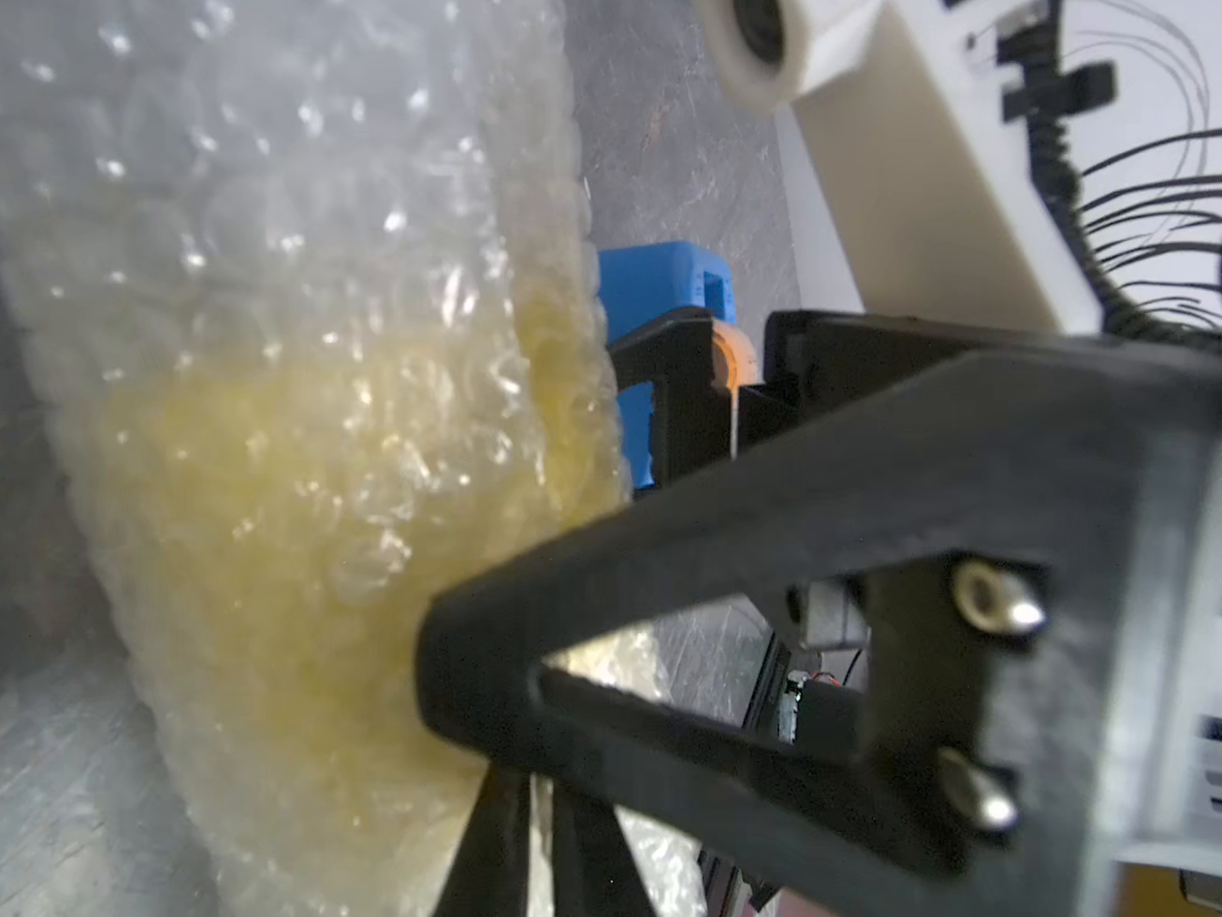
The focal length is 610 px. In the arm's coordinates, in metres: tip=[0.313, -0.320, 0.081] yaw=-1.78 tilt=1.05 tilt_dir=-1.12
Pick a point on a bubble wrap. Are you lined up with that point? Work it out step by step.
Bubble wrap: pixel (255, 91)
Spot straight below the gripper: (538, 743)
Offset right in the image ≈ -0.051 m
Offset up in the image ≈ 0.074 m
Image right, in the arm's axes = (cos(yaw), sin(yaw)) = (cos(-1.78), sin(-1.78)) = (-0.208, -0.978)
Image up, in the arm's axes = (-sin(yaw), cos(yaw)) = (0.978, -0.208)
Move = offset right * image right + offset up * image up = -0.051 * (-0.208, -0.978) + 0.074 * (0.978, -0.208) = (0.083, 0.034) m
New position = tip + move = (0.313, -0.320) + (0.083, 0.034) = (0.396, -0.286) m
Distance to move = sqrt(0.083^2 + 0.034^2) = 0.090 m
Lined up (within 0.02 m)? 0.090 >= 0.02, so no
